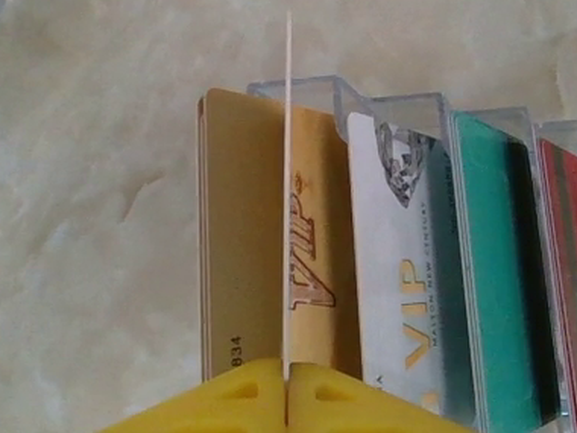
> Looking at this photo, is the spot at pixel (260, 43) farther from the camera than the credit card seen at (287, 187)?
yes
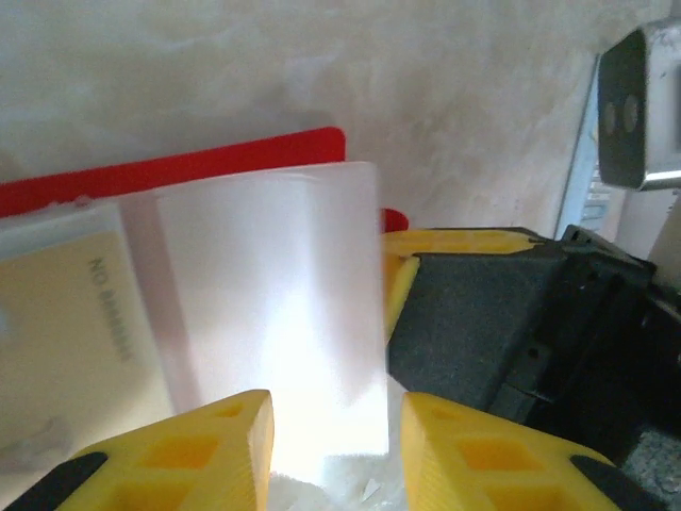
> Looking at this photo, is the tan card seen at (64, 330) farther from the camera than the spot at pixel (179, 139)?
no
